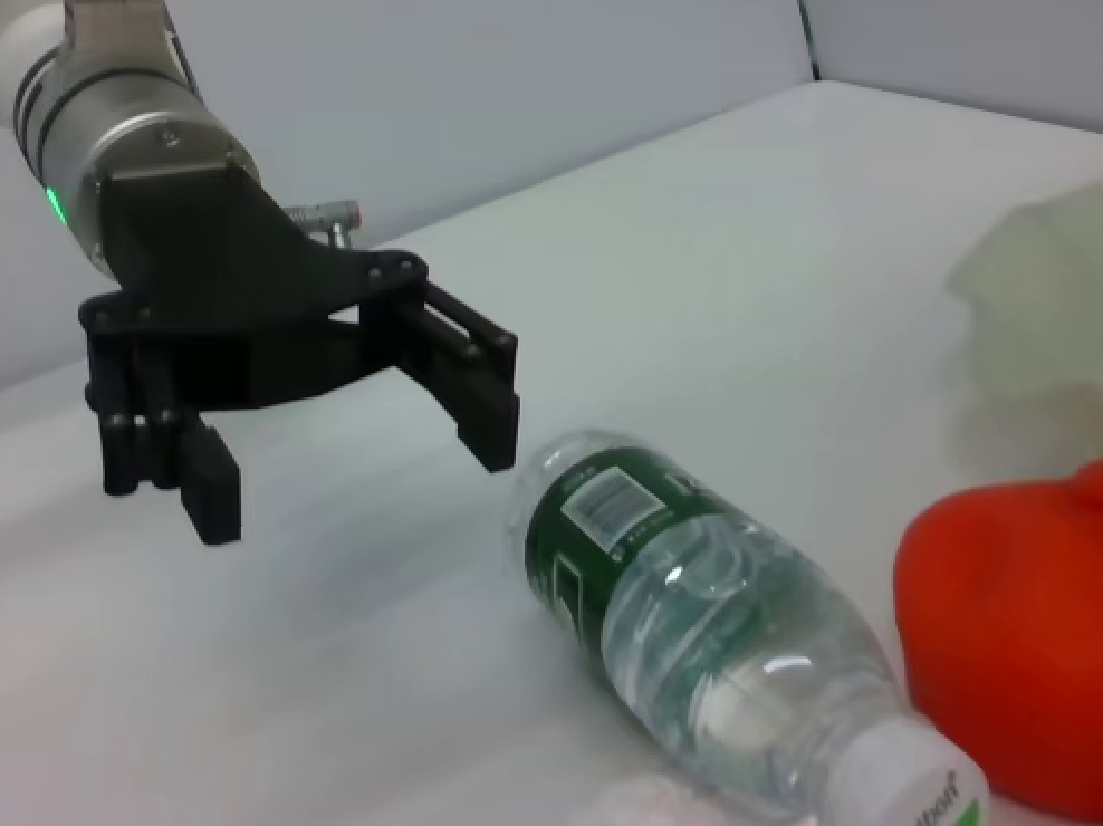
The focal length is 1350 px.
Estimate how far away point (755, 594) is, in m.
0.331
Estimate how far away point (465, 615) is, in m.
0.459
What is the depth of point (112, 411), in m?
0.296
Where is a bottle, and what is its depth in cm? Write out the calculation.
Position in the image: (713, 626)
Endpoints: (650, 733), (827, 580)
Span in the image = sqrt((827 - 650)**2 + (733 - 580)**2) = 234 px
True span ~ 5.9 cm
Depth = focal length * true span / span in the image = 1350 * 5.9 / 234 = 34.0 cm
